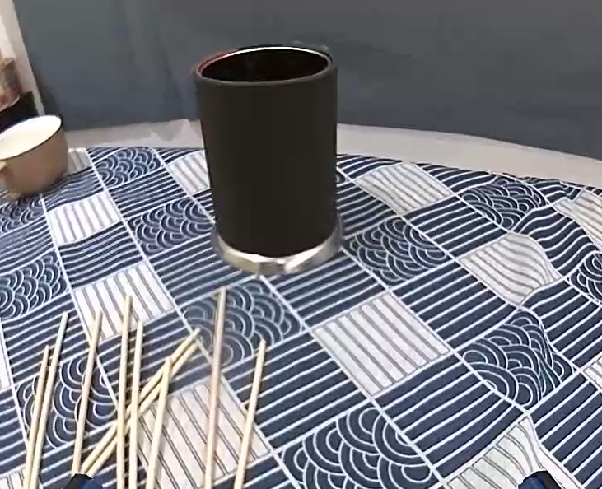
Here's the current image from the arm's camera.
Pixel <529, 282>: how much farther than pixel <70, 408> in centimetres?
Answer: It's 7.1 cm farther away.
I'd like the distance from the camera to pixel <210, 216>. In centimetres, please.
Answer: 49.5 cm, roughly.
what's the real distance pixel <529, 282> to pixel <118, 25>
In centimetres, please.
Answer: I'd say 56.3 cm.
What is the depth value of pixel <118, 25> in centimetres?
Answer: Roughly 58.7 cm from the viewpoint.
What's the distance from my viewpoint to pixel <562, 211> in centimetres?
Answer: Around 47.4 cm.
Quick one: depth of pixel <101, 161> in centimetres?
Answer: Estimated at 60.3 cm.
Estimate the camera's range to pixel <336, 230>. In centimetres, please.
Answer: It's roughly 44.8 cm from the lens.
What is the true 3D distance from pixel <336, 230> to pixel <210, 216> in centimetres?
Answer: Approximately 12.9 cm.
